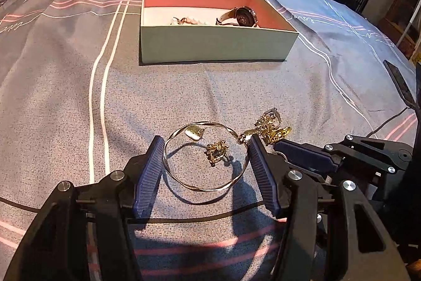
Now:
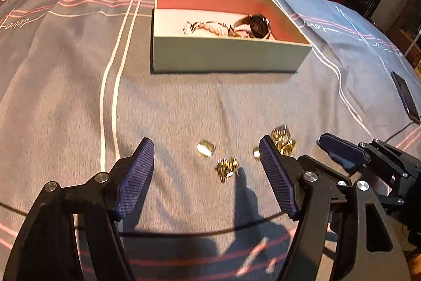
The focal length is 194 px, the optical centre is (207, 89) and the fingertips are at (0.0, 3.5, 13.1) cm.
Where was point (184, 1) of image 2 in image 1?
out of view
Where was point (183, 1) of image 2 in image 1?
out of view
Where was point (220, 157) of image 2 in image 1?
[209, 141]
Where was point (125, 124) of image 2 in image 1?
[113, 111]
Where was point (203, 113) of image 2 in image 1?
[191, 99]
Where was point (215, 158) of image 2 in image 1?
[204, 142]
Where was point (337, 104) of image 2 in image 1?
[328, 90]
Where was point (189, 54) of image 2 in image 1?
[176, 44]
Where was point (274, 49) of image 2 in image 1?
[261, 37]
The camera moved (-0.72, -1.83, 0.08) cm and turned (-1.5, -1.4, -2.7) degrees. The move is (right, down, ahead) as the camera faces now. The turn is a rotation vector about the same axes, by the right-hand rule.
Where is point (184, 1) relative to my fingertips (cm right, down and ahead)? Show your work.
In image 1: out of view, so can't triangulate
Depth ≈ 29.2 cm
Right of the camera ≈ -3.7 cm
Down from the camera ≈ -14.2 cm
From the fingertips = (right, down, depth) - fingertips = (-3.7, -14.2, 29.2) - (0.0, 3.5, 13.1) = (-3.7, -17.7, 16.1) cm
If I closed now, would that point be between the fingertips? no
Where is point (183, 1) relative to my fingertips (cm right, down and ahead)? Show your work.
In image 1: out of view, so can't triangulate
Depth ≈ 29.1 cm
Right of the camera ≈ -3.9 cm
Down from the camera ≈ -14.3 cm
From the fingertips = (right, down, depth) - fingertips = (-3.9, -14.3, 29.1) - (0.0, 3.5, 13.1) = (-3.9, -17.8, 16.0) cm
If I closed now, would that point be between the fingertips? no
